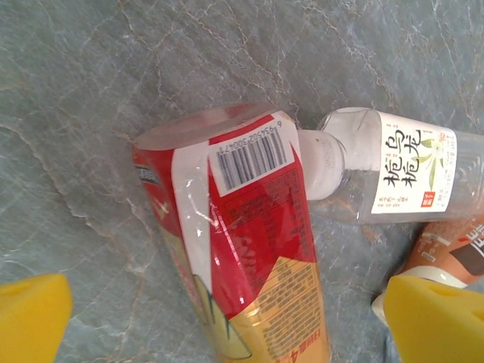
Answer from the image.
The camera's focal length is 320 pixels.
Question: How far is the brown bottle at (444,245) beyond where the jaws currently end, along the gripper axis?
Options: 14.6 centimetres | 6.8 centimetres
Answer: 14.6 centimetres

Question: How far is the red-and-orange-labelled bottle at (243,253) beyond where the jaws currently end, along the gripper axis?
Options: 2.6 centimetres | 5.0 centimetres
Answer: 2.6 centimetres

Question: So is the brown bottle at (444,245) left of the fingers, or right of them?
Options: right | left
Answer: right

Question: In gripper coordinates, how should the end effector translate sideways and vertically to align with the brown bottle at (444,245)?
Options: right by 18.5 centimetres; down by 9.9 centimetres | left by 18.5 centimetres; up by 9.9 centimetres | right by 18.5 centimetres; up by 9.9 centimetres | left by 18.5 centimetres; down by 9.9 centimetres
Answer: right by 18.5 centimetres; down by 9.9 centimetres

